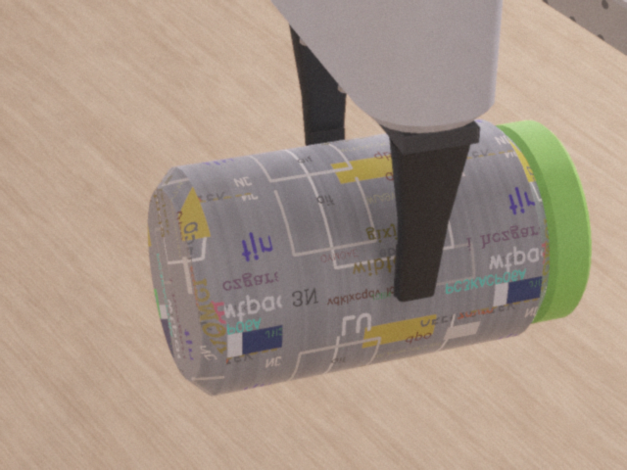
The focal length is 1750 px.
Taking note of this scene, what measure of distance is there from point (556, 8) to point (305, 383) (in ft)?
3.545

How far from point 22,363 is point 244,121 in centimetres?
51.1

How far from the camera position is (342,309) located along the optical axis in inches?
21.04

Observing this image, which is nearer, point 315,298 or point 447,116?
point 447,116

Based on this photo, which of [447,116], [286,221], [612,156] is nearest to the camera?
[447,116]

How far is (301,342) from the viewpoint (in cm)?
53.5

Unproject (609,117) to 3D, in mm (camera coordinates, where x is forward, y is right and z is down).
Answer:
(2331, 394, -156)

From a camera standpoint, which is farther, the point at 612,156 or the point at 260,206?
the point at 612,156

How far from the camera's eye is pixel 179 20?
2511 mm

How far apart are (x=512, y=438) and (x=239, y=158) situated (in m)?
1.386

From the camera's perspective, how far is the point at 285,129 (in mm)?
2314

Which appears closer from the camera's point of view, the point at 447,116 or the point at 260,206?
the point at 447,116

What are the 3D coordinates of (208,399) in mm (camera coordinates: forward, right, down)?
(1942, -117, 182)

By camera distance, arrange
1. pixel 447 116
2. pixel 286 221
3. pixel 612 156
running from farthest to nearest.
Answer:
pixel 612 156 > pixel 286 221 > pixel 447 116

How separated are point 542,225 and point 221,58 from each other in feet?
6.270

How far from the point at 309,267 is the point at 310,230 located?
0.011 meters

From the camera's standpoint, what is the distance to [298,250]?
52.8cm

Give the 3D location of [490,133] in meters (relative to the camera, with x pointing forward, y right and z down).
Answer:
(0.565, 0.057, -0.033)

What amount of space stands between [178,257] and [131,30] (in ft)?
6.513

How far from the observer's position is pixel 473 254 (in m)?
0.545

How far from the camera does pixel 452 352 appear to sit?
1.996 metres

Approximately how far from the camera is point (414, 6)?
1.536ft

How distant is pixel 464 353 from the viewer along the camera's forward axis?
1995mm
